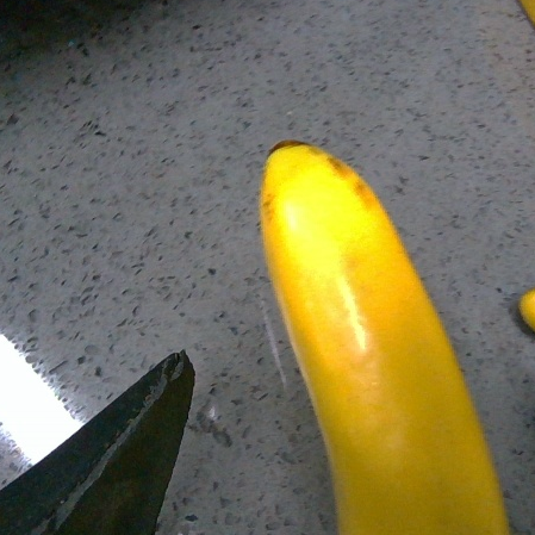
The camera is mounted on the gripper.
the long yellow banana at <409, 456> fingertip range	2.1 cm
